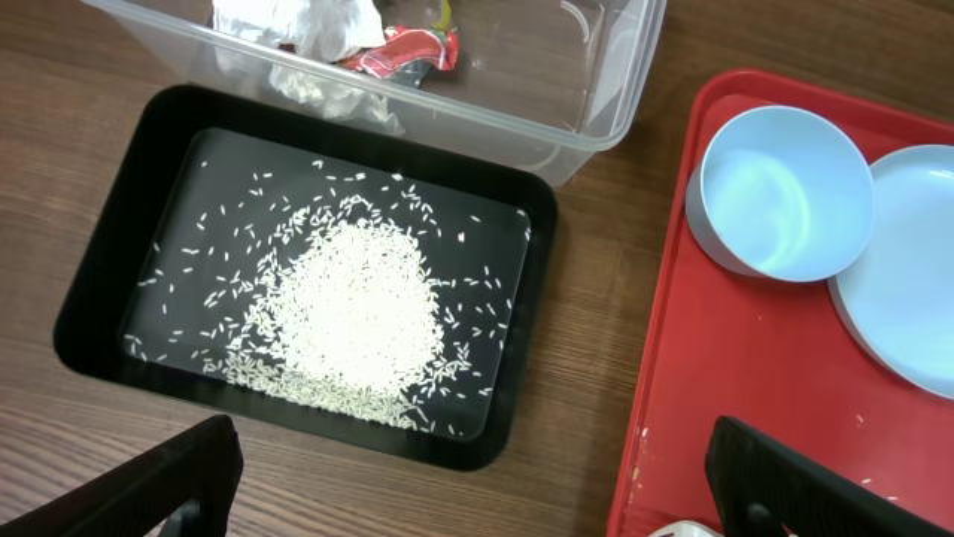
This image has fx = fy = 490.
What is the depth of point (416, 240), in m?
0.338
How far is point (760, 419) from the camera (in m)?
0.333
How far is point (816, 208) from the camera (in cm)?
34.9
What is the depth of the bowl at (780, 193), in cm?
33.5
